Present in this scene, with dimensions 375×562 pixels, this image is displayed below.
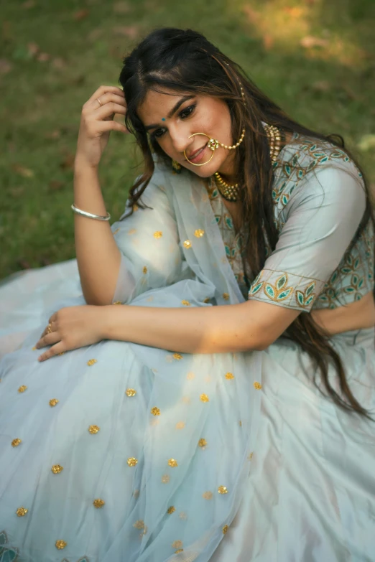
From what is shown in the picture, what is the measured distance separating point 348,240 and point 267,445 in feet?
2.47

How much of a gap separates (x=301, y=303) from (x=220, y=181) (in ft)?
2.20

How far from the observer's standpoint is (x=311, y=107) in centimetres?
498

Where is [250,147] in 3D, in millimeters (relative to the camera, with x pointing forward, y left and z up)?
(2236, -228, 484)

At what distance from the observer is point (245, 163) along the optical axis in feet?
7.44

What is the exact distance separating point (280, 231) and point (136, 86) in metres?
0.73

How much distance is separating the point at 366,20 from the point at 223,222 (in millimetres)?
4262

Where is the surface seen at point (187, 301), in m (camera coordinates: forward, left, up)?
(2.30, 0.00, -0.08)

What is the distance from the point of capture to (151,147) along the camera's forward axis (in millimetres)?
2494

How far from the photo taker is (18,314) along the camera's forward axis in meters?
2.96

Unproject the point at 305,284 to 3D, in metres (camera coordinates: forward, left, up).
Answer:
(2.06, -0.40, -0.01)

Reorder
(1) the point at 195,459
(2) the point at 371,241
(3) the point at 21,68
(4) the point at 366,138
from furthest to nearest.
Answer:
(3) the point at 21,68
(4) the point at 366,138
(2) the point at 371,241
(1) the point at 195,459

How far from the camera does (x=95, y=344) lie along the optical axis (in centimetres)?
215

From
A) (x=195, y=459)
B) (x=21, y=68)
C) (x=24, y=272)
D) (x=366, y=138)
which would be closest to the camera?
(x=195, y=459)

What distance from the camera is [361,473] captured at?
79.4 inches

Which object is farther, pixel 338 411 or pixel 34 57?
pixel 34 57

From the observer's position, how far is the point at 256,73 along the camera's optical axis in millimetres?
5297

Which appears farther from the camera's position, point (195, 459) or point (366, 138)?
point (366, 138)

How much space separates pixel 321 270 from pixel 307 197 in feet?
0.84

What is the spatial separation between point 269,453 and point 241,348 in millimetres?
360

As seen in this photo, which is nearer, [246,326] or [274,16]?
[246,326]

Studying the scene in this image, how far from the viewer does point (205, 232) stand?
97.3 inches

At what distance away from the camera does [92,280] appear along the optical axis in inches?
93.6
